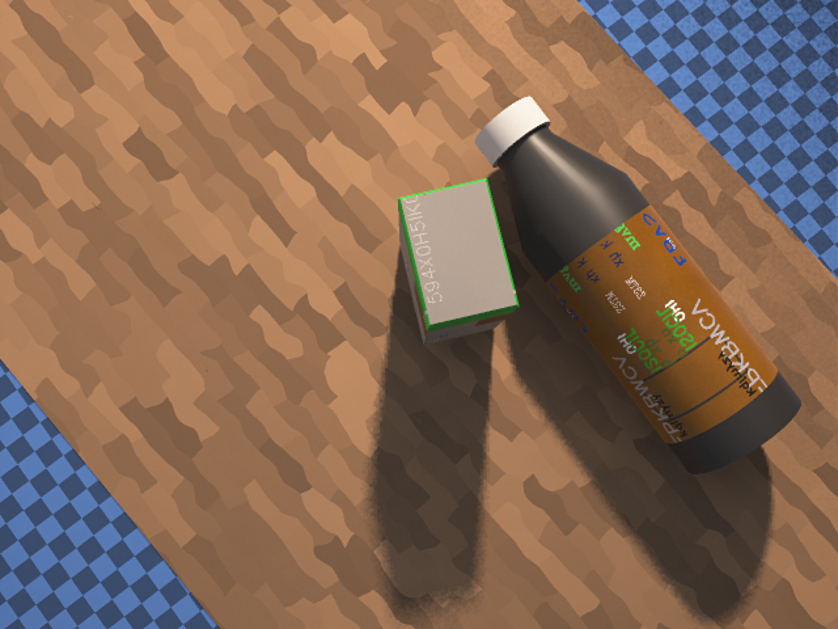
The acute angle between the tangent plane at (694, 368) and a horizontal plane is 16°.
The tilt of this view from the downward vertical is 7°.
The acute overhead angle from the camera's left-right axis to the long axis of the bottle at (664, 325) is 54°.
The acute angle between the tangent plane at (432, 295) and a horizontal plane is 0°.
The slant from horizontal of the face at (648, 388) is 60°.
